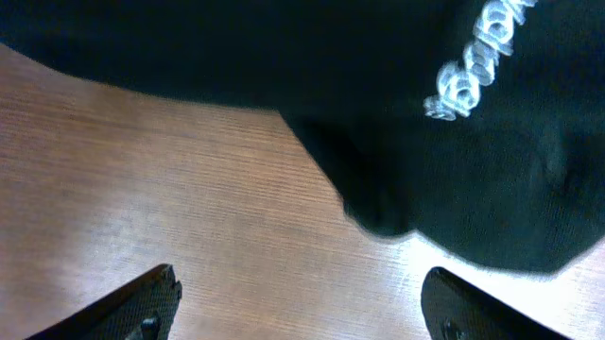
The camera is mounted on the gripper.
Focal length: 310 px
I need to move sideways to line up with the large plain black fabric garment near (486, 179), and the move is 2.6 inches to the right.
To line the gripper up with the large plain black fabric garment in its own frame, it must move 0.9 inches up.
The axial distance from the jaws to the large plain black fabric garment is 1.0 inches.
